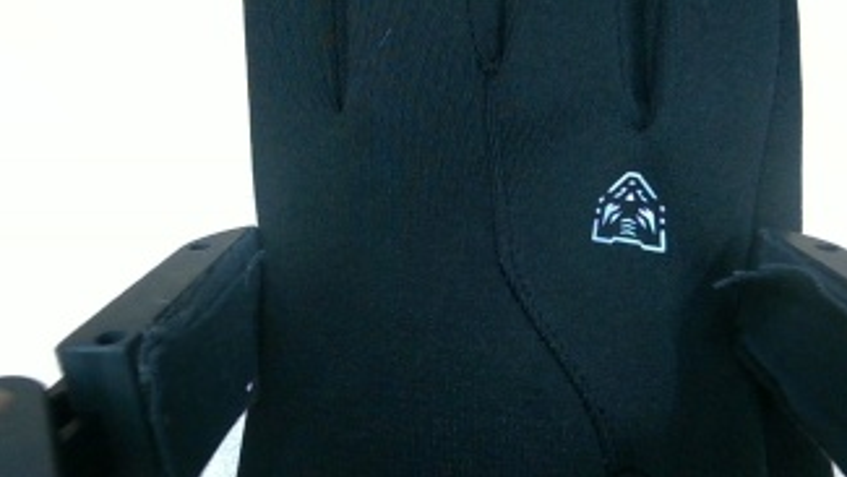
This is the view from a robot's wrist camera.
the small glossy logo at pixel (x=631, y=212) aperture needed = 1 cm
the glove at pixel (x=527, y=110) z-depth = 10 cm
